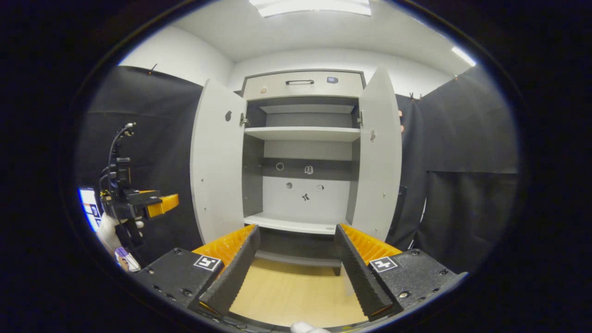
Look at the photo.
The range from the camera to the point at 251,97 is 55.2 centimetres.
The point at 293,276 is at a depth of 54.1 centimetres.
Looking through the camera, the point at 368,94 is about 35.8 centimetres away.
